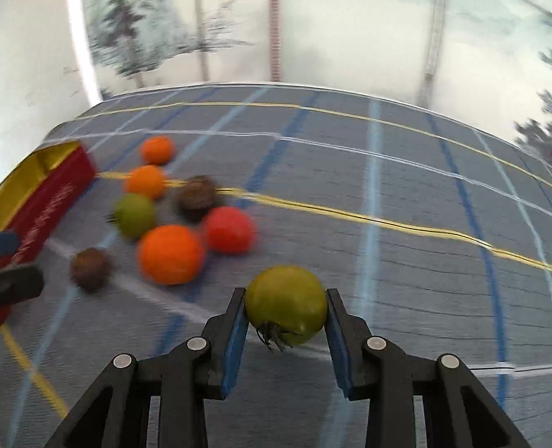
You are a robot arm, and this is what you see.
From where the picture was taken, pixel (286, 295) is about 9.9 cm away.
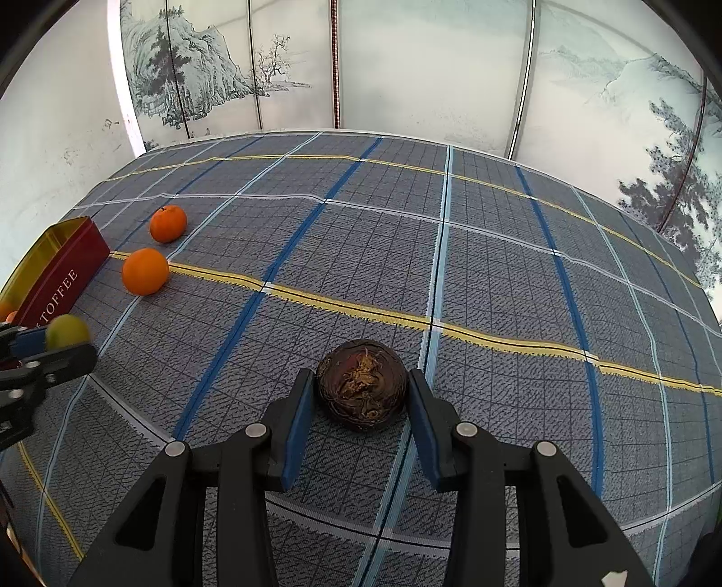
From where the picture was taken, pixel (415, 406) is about 9.5 cm away.
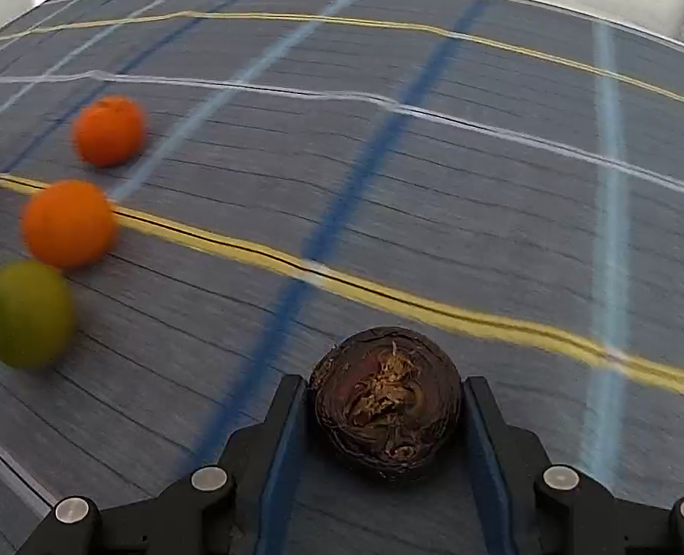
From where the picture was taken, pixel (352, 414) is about 9.9 cm away.
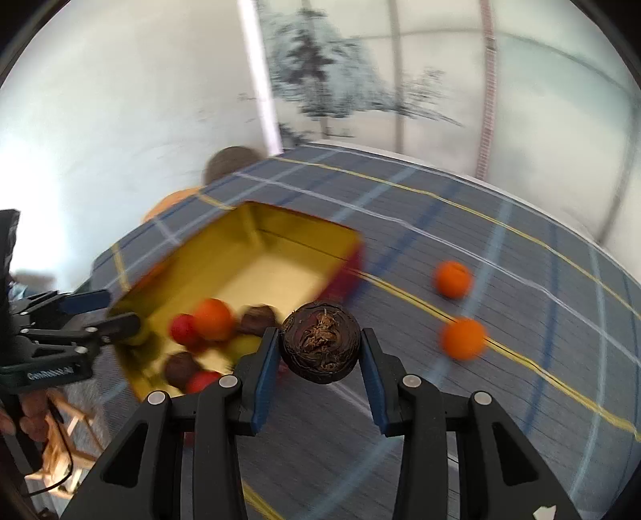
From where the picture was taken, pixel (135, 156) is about 109.7 cm away.
